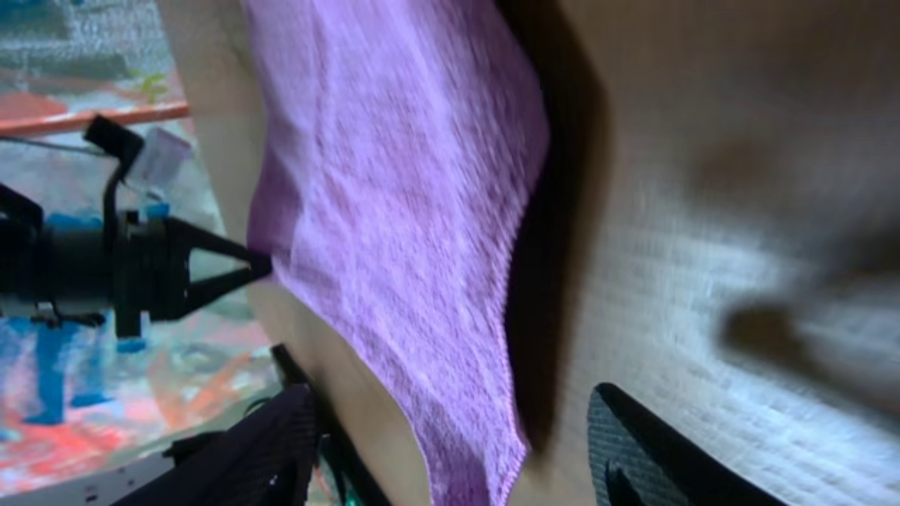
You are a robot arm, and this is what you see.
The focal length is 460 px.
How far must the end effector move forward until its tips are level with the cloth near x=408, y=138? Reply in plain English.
The forward offset of the cloth near x=408, y=138 from the gripper's fingertips along the gripper's axis is 106mm.
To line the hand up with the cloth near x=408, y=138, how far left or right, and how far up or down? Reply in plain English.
Along its own axes, the gripper should go toward the cloth near x=408, y=138 by 15mm left and 38mm up.
